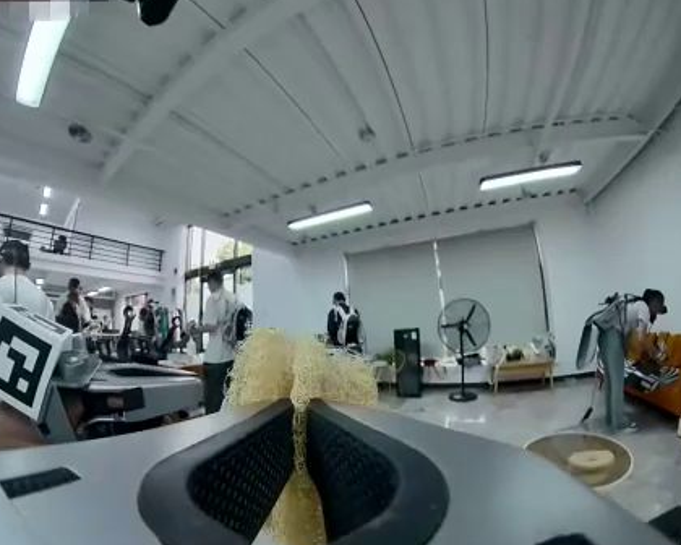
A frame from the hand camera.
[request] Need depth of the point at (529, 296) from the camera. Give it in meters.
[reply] From the lens, the point at (529, 296) is about 3.58 m away.
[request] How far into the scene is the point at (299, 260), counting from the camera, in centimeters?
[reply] The point at (299, 260) has a depth from the camera of 492 cm.
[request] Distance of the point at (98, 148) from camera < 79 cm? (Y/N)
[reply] N.
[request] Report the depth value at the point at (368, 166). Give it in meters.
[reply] The point at (368, 166) appears at a camera distance of 2.64 m.
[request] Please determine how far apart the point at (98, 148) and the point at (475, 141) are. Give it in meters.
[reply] The real-world distance between the point at (98, 148) and the point at (475, 141) is approximately 3.68 m.
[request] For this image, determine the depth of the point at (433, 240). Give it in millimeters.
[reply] Seen from the camera, the point at (433, 240) lies at a depth of 4245 mm.
